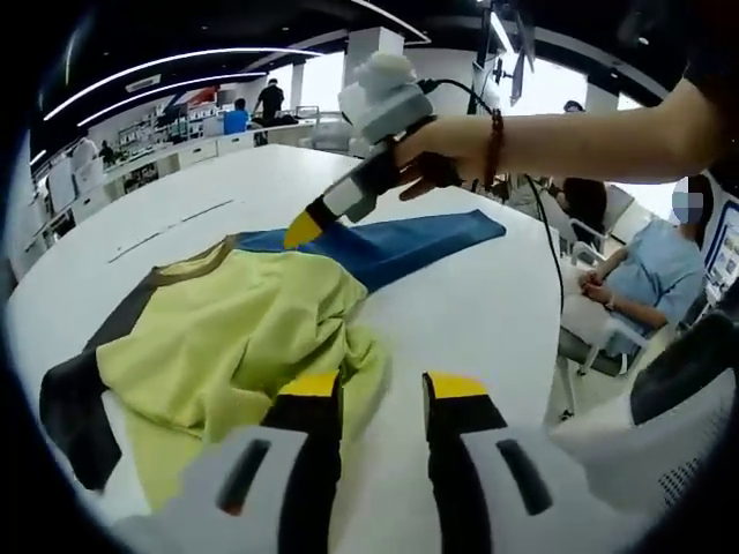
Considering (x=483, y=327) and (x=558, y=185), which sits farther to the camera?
(x=558, y=185)

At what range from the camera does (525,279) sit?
0.941 ft

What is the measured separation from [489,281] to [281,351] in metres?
0.24

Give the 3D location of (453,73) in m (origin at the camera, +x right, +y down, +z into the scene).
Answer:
(1.407, -3.853, 3.396)

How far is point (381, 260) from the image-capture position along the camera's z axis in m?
0.28

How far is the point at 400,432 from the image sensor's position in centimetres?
13.5

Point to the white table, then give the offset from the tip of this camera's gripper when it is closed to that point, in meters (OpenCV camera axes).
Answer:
(485, 305), offset (0.115, -0.015, 0.118)

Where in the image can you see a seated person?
[647,277]

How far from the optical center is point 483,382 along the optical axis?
0.553ft

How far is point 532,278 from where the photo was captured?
291 mm

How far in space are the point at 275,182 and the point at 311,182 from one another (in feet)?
0.29

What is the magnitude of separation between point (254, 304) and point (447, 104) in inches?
200.43

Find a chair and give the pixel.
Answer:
[681,380]

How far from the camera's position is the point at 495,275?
289mm

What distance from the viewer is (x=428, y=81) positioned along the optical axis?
0.17 metres

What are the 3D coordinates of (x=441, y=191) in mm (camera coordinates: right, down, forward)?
(144, -192, 543)

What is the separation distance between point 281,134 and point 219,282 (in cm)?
346.9

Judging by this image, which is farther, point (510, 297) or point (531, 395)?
point (510, 297)

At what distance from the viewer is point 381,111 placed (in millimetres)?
164

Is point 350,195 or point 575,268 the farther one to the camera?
point 575,268
